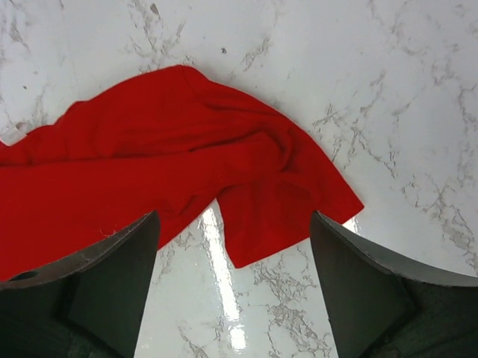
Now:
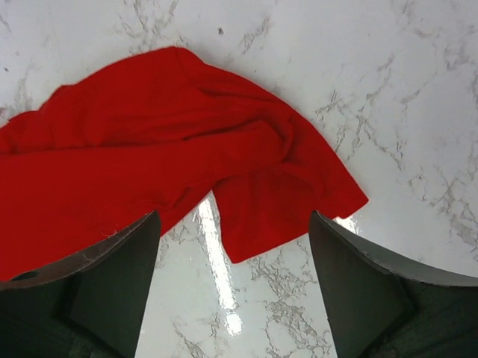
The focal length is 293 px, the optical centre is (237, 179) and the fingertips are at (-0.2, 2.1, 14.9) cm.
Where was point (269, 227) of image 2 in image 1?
[270, 233]
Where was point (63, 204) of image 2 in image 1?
[75, 212]
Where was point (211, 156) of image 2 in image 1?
[215, 166]
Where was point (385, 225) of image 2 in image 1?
[381, 231]
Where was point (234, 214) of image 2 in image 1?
[236, 221]
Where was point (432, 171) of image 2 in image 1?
[423, 179]
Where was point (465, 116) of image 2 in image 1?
[453, 127]
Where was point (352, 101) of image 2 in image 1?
[347, 113]
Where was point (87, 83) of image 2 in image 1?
[100, 99]
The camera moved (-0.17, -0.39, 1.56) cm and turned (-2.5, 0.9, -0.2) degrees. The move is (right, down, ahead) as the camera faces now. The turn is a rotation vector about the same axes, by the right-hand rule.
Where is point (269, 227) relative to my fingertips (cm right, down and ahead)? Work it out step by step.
Same point in image 1: (270, 233)
Lens distortion: small
Corrected for the turn = (270, 233) rotated by (2.5, -0.9, 0.2) degrees = (265, 220)
Shift in y = 220 - 227 = -7 px, too small to triangulate
Depth by eye ~ 25.7 cm
Right of the camera = (x - centre x) * depth / focal length = (269 - 237) * 25.7 / 293 = 2.8 cm
Down from the camera = (y - centre y) * depth / focal length = (227 - 179) * 25.7 / 293 = 4.2 cm
Offset = (right, down, depth) - fingertips = (2.8, 4.2, 25.7) - (-0.2, 2.1, 14.9) = (3.0, 2.1, 10.8) cm
Would closing now pinch that exact spot? no
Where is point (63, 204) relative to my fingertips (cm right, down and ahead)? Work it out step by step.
Same point in image 1: (75, 212)
Lens distortion: small
Corrected for the turn = (75, 212) rotated by (2.5, -0.9, 0.2) degrees = (69, 199)
Shift in x = 69 - 63 = 6 px, too small to triangulate
Depth by eye ~ 30.1 cm
Right of the camera ~ -18.1 cm
Down from the camera ~ 2.6 cm
Offset = (right, down, depth) - fingertips = (-18.1, 2.6, 30.1) - (-0.2, 2.1, 14.9) = (-17.9, 0.5, 15.2) cm
Would closing now pinch that exact spot? no
